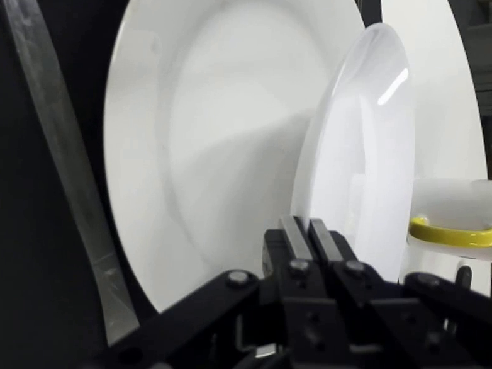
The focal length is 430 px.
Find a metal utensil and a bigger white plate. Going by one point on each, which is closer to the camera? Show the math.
Metal utensil: pixel (24, 15), depth: about 16.1 cm
Bigger white plate: pixel (236, 35), depth: about 23.3 cm
Depths: 16.1 < 23.3
Closer to the camera: metal utensil
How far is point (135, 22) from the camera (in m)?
0.170
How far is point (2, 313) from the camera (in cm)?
16.8
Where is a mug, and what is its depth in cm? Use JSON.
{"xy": [471, 213], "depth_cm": 41.2}
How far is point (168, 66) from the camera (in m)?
0.194
